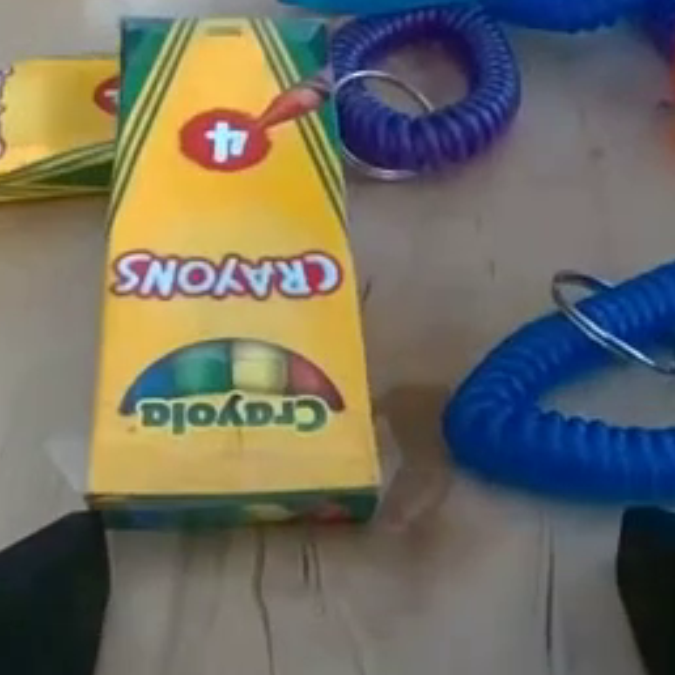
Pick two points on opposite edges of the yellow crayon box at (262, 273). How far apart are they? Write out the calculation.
Real size ≈ 3.5 cm
Edge pixels: (105, 273), (351, 273)
Apparent size = 351 - 105 = 246 px
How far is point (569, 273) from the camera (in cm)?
14.5
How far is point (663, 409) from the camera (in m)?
0.126
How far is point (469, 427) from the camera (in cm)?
11.7
